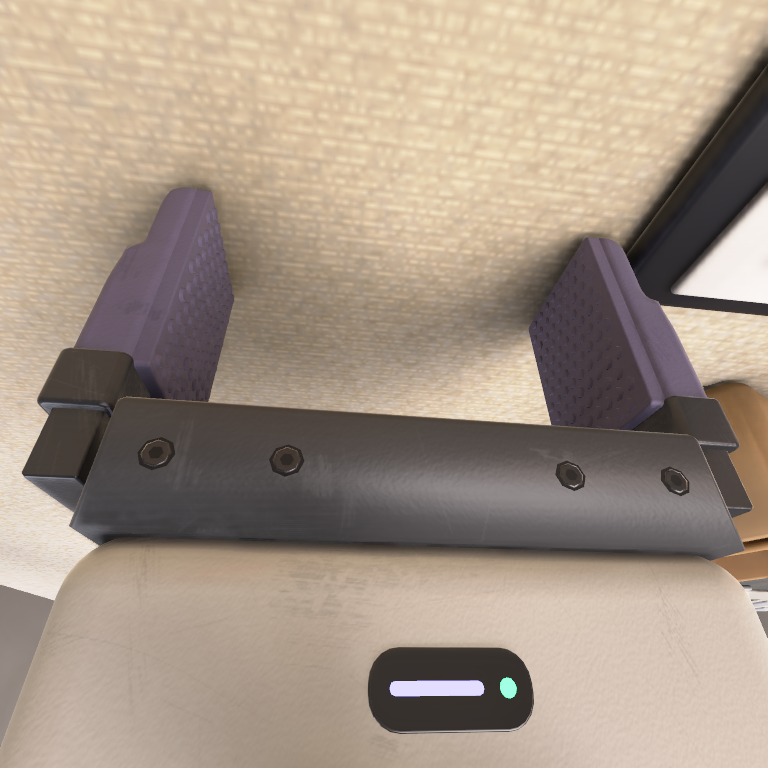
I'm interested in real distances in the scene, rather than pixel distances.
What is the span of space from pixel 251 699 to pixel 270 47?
105mm

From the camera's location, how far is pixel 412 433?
0.069 metres

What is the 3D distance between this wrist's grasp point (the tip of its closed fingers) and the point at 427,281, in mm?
12

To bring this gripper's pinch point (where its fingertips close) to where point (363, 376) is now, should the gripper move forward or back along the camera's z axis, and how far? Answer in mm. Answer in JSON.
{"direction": "forward", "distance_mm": 49}

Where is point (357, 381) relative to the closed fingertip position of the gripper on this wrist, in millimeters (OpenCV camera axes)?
(-14, 32, 52)

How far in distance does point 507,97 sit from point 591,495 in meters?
0.080

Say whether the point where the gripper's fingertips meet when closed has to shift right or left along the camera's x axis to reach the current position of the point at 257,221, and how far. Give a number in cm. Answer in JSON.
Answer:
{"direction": "left", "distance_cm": 3.7}

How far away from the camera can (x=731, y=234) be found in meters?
0.107

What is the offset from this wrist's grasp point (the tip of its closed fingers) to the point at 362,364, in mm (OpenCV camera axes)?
(-12, 25, 42)

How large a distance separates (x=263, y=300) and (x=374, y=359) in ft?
0.154

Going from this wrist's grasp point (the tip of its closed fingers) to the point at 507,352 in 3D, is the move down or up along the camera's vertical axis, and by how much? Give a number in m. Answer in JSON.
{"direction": "down", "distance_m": 0.021}

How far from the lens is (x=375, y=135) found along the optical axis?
9.8 centimetres

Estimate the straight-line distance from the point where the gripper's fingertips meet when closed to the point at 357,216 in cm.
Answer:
1.9

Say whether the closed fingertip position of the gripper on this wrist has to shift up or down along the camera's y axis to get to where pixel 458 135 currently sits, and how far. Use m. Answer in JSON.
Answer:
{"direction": "up", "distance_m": 0.022}

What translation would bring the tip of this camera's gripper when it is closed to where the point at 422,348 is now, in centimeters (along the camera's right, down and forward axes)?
(1.0, 2.0, 3.4)

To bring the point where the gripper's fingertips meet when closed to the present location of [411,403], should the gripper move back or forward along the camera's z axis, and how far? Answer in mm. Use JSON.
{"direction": "forward", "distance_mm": 67}

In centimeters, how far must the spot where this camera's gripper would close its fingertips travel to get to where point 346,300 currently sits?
2.1

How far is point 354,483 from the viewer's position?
63mm

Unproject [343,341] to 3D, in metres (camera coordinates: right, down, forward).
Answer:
(-0.014, -0.015, 0.158)

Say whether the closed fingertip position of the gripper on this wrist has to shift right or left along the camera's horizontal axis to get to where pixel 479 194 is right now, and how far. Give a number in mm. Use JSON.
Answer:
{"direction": "right", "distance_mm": 20}
